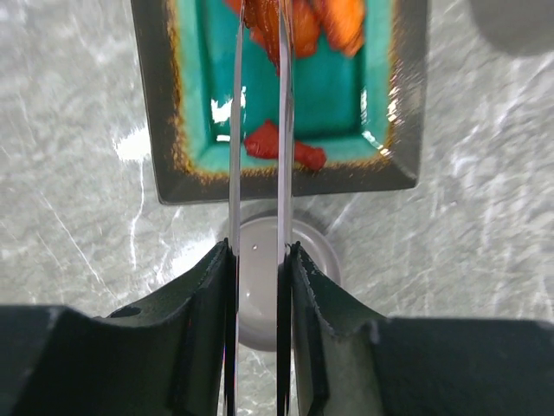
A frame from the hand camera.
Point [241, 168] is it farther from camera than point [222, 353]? Yes.
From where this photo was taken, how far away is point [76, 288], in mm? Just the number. 299
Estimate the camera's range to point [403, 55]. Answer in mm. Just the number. 252
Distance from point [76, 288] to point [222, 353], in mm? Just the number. 248
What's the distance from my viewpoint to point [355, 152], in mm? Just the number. 272
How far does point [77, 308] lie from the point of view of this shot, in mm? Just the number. 304
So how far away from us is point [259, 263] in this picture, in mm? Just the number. 296
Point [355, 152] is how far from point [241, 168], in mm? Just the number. 91
